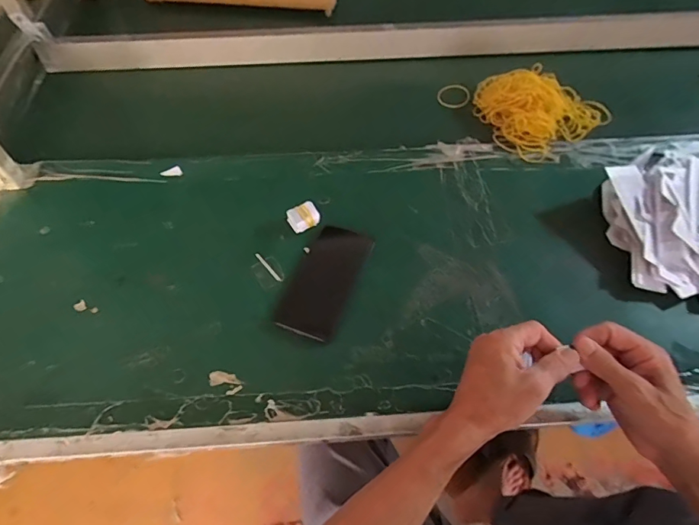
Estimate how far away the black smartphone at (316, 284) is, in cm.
57.4
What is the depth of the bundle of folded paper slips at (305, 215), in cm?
60.5
